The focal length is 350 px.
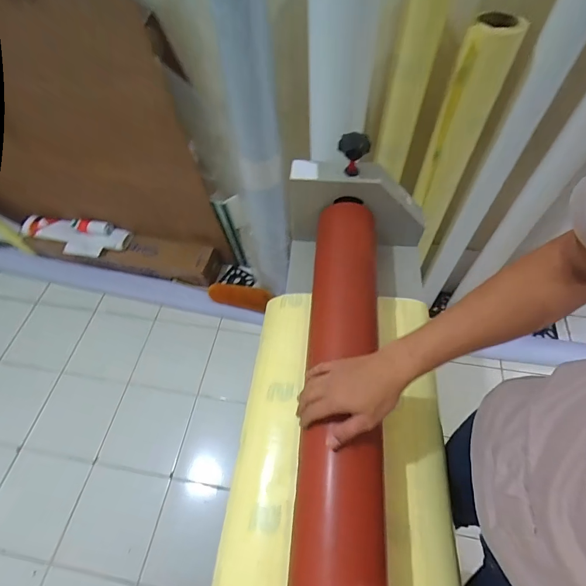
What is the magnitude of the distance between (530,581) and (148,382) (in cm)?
135.6

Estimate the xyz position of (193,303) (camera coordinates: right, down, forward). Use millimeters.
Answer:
(-456, 47, 1595)

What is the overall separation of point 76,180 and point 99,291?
564mm

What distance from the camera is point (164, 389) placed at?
1.43 metres

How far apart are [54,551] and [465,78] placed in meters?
1.80

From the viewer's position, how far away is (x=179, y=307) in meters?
1.62

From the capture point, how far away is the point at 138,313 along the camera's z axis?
5.379 feet

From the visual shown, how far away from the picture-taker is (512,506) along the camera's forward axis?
40.7 centimetres

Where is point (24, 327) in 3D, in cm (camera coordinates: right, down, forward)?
(-121.4, 15.7, 156.8)

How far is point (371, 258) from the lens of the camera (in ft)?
2.23

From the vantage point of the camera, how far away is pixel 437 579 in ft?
1.63

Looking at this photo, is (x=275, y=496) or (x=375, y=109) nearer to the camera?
(x=275, y=496)

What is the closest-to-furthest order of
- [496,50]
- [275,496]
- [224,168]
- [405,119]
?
[275,496] → [496,50] → [224,168] → [405,119]

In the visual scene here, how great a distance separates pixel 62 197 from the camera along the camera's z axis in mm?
1543

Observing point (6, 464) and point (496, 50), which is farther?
point (6, 464)

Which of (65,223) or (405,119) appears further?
(65,223)

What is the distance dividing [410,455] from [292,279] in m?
0.50

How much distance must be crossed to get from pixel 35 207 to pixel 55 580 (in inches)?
59.11

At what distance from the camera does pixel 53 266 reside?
5.609 feet

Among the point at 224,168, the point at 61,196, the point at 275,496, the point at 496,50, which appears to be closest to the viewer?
the point at 275,496

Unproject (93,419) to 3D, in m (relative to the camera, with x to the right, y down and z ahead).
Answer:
(-0.756, 0.477, 1.313)

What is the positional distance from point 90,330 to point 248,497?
1.29m

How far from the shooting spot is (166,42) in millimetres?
921
